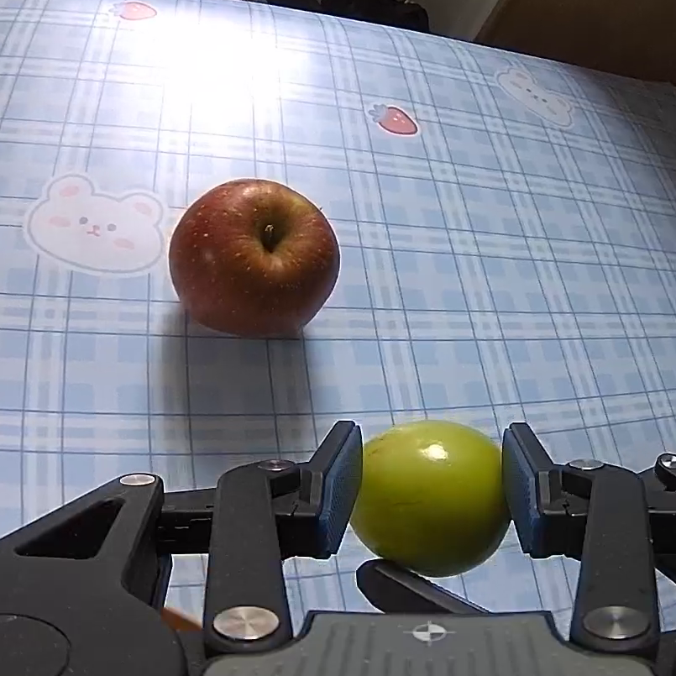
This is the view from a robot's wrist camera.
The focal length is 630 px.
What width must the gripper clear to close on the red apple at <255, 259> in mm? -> 65 mm.
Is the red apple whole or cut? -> It looks whole
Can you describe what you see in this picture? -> A black gripper has a round yellow-green fruit between its fingers, with a red apple sitting beyond it on a blue-and-white checked cloth decorated with bears and strawberries.
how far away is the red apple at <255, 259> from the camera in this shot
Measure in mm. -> 215 mm.
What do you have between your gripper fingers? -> A round yellow-green fruit
